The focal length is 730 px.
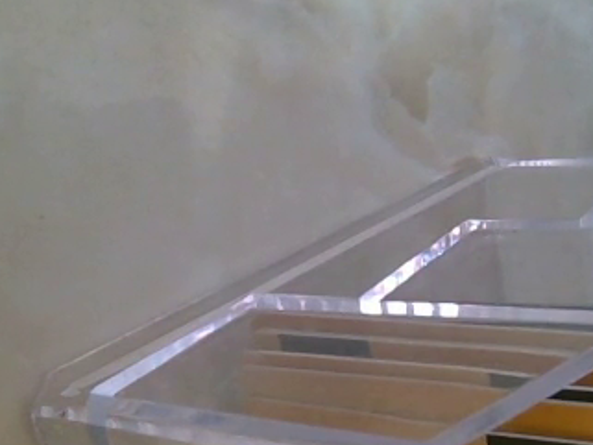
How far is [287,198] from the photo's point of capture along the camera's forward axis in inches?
4.32

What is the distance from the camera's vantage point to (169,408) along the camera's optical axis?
8.1 cm

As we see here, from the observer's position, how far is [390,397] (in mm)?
75

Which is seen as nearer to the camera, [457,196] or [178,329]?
[178,329]

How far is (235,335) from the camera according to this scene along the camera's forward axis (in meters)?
0.097

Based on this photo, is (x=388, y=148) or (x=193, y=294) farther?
(x=388, y=148)

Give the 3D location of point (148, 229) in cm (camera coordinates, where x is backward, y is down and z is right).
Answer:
(-9.5, 0.1, -1.9)

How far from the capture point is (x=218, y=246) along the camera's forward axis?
0.102 metres

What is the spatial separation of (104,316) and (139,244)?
0.41 inches

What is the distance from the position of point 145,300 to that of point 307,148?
0.034m

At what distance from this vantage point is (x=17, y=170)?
0.272 ft

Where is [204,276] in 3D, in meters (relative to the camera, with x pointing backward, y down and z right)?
(-0.101, 0.008, -0.013)

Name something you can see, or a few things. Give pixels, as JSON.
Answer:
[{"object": "clear box", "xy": [244, 421]}]

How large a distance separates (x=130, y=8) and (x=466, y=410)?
6.1 cm

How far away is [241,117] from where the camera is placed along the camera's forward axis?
10.3 centimetres

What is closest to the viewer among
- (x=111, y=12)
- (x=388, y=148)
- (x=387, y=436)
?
(x=387, y=436)

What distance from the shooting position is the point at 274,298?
0.104m
